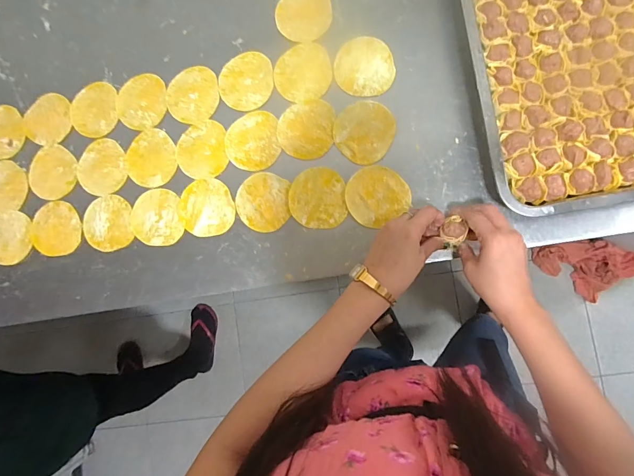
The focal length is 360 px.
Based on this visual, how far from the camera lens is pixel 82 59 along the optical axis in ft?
1.841

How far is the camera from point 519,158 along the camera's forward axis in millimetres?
410

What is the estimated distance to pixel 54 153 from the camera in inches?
22.05

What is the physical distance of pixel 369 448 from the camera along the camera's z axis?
0.220 meters

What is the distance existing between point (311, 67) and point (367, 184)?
0.185m

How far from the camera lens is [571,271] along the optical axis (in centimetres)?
109.7

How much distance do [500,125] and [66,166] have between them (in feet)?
2.006

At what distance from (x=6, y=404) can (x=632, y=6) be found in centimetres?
117.6

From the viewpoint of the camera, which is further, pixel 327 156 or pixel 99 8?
pixel 99 8

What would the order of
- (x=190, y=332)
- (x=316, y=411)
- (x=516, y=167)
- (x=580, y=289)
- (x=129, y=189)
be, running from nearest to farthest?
(x=316, y=411), (x=516, y=167), (x=129, y=189), (x=580, y=289), (x=190, y=332)

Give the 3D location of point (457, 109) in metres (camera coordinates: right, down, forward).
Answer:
(0.187, -0.170, 0.463)

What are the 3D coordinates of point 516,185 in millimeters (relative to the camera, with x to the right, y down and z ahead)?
(239, -62, 413)

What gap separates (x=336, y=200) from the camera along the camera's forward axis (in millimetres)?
479

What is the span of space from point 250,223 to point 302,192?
0.085 m

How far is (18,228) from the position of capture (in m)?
0.564

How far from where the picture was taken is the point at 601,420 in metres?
0.290

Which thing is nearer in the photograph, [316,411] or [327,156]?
[316,411]

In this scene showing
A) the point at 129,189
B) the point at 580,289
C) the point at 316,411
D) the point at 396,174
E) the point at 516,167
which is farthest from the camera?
the point at 580,289

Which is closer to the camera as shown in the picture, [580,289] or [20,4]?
[20,4]

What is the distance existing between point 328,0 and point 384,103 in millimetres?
172

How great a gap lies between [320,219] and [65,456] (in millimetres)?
784

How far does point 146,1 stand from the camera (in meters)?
0.551

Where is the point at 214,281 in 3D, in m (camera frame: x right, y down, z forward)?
(-0.140, 0.060, 0.501)
